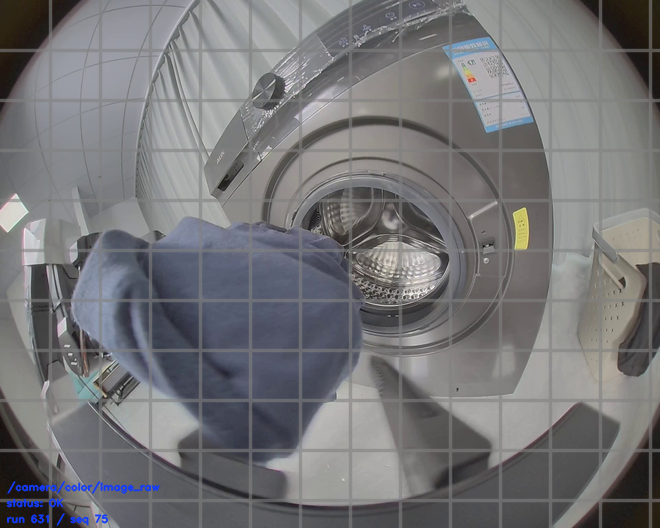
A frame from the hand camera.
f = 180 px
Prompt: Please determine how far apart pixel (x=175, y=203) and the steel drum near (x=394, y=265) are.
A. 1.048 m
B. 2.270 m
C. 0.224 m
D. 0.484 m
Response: B.

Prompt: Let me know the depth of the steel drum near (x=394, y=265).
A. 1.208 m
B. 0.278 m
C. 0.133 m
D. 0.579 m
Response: D.

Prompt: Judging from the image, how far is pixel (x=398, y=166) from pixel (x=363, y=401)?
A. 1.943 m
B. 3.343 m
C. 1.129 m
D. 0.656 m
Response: D.

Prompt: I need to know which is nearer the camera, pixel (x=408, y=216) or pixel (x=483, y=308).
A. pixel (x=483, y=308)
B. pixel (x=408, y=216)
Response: A.

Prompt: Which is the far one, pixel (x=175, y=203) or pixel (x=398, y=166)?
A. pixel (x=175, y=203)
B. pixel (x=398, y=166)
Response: A.

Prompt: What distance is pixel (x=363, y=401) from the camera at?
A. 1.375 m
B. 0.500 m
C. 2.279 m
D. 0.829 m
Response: B.

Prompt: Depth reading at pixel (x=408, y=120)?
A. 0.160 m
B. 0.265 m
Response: A.

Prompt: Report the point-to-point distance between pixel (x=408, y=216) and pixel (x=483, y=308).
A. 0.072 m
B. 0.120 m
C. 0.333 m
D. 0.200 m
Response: C.

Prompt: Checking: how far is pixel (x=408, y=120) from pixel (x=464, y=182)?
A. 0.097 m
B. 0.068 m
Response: A.

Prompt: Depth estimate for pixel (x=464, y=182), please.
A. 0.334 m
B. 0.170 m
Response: B.

